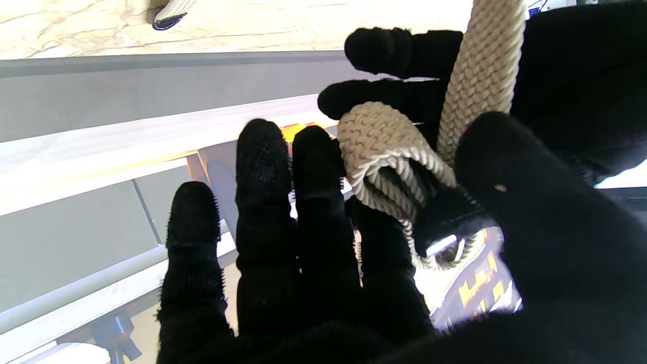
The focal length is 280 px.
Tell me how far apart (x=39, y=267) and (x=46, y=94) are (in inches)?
7.21

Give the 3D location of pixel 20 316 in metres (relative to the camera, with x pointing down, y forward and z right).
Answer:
(0.128, 0.255, -0.287)

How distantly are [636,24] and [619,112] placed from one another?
32mm

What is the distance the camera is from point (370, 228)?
0.119 metres

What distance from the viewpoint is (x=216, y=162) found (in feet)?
1.291

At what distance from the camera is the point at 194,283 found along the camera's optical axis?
0.319 feet

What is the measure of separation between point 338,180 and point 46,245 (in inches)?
13.35

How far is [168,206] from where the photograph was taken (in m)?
0.347

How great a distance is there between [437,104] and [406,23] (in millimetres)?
512

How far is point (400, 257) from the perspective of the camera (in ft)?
0.380

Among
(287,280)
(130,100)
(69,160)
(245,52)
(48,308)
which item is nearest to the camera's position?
(287,280)

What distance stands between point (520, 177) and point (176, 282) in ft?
0.358

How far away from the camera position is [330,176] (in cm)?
10.2

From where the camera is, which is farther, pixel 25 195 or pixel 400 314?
pixel 25 195

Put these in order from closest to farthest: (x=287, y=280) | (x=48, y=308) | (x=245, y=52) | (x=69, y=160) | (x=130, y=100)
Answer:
(x=287, y=280) → (x=48, y=308) → (x=69, y=160) → (x=130, y=100) → (x=245, y=52)

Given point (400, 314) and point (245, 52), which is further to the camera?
point (245, 52)

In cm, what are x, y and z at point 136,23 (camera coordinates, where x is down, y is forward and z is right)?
(-16.6, 28.6, -19.6)

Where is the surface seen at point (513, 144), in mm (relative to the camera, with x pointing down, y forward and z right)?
(-9, 63, 44)

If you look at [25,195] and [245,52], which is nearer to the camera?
[25,195]

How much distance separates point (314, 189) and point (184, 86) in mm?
372

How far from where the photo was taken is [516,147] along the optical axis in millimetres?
63

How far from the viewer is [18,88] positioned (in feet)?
0.927

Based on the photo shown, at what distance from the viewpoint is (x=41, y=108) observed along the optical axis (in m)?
0.291
